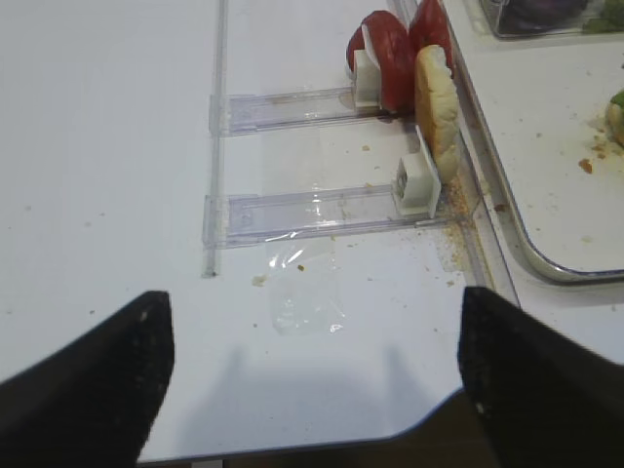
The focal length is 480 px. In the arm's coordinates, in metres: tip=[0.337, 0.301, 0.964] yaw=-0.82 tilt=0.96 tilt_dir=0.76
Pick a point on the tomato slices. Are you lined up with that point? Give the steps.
Tomato slices: pixel (390, 55)
Spot straight below the gripper: (322, 429)
Offset right in the image ~ 0.054 m
Offset up in the image ~ 0.229 m
Image right, in the arm's axes = (cos(yaw), sin(yaw)) = (cos(-0.82), sin(-0.82)) = (0.682, -0.731)
Image up, in the arm's axes = (-sin(yaw), cos(yaw)) = (0.731, 0.682)
Move = offset right * image right + offset up * image up = 0.054 * (0.682, -0.731) + 0.229 * (0.731, 0.682) = (0.204, 0.117) m
Goal = tip + move = (0.337, 0.301) + (0.204, 0.117) = (0.541, 0.418) m
Length of the move = sqrt(0.204**2 + 0.117**2) = 0.235 m
Lined up (within 0.02 m)? 0.235 >= 0.02, so no
